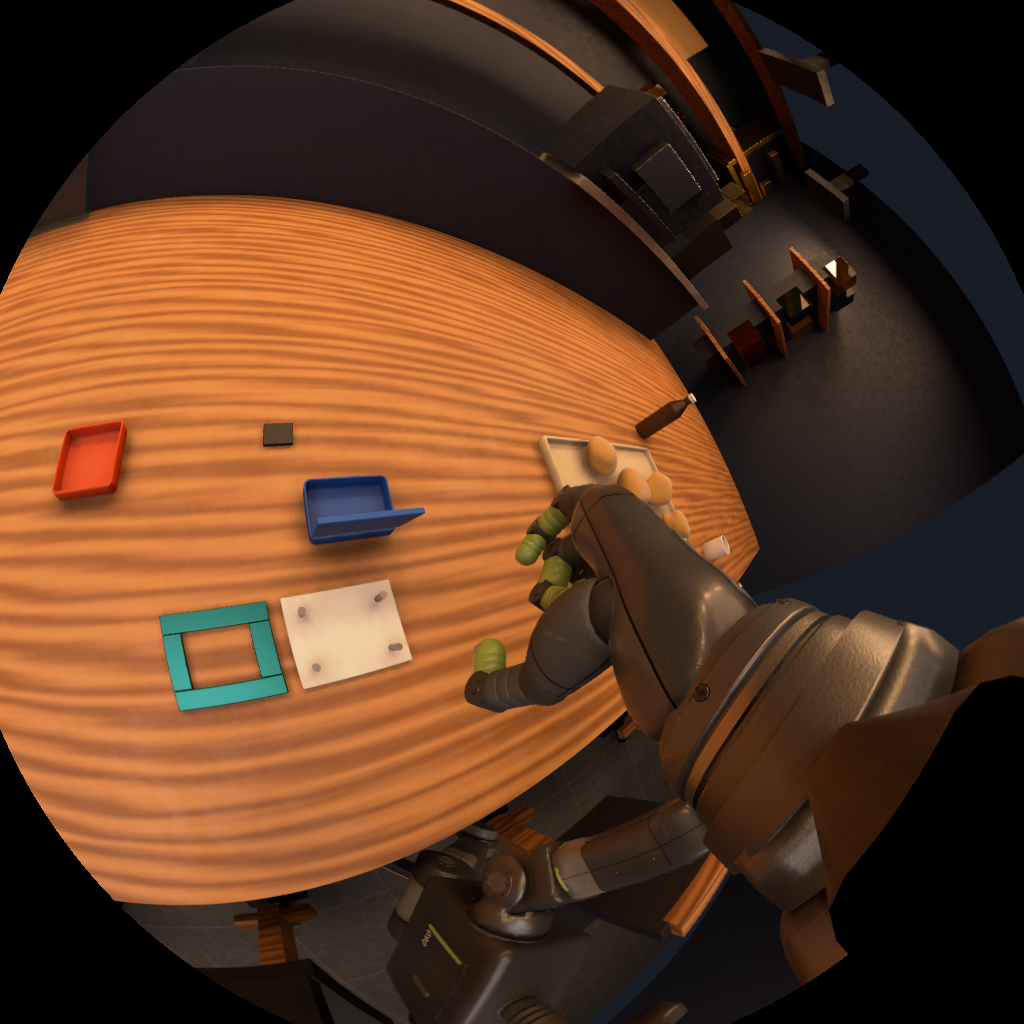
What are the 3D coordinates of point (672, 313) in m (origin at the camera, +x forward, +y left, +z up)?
(1.940, -1.163, 1.438)

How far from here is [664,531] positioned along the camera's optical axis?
0.333 feet

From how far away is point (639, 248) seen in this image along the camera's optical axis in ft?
4.379

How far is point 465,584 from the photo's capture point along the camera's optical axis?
0.530m

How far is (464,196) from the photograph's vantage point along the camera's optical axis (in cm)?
89.6

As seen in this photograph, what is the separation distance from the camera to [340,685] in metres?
0.356

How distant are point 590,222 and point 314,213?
1200 millimetres

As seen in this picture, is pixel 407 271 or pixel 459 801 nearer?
pixel 459 801

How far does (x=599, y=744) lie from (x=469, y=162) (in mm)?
3062

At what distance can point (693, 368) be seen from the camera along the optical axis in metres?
2.735

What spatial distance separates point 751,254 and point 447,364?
137.51 inches

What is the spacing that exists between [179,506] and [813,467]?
11.335 ft

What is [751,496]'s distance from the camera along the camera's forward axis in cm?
247.5

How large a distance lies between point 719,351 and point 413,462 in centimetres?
233.0

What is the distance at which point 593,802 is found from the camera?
153.3 cm

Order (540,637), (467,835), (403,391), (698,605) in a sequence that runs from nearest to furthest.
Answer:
(698,605) → (540,637) → (403,391) → (467,835)

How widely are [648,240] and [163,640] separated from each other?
215.0 cm

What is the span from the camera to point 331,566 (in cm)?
41.4

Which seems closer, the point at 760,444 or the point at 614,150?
the point at 614,150

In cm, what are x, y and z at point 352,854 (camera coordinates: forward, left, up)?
(24.0, 21.3, -45.7)

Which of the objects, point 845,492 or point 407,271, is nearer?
point 407,271

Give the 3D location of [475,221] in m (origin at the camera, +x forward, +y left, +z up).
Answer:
(1.031, 0.153, 1.221)

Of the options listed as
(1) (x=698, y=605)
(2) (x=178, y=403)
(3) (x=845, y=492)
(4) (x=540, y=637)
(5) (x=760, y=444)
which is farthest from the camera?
(5) (x=760, y=444)
